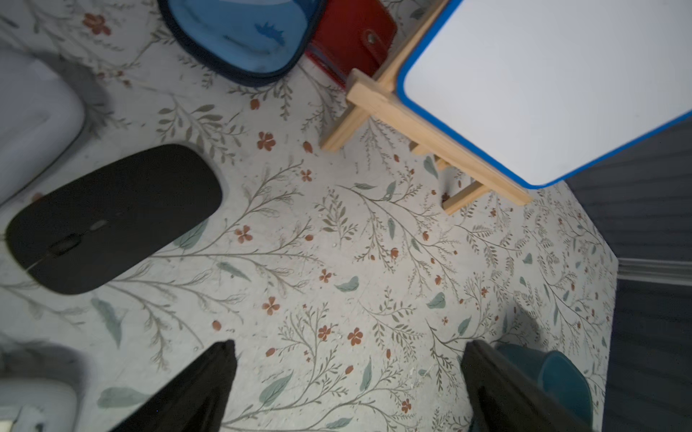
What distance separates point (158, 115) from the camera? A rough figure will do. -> 18 centimetres
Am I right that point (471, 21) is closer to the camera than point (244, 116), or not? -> yes
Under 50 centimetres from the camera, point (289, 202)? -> yes
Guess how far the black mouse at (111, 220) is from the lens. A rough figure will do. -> 15 centimetres
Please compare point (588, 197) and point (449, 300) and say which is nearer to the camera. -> point (449, 300)
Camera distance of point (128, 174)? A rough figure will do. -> 16 centimetres
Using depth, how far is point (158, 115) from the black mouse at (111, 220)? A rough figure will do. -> 8 centimetres
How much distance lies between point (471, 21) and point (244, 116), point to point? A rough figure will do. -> 18 centimetres
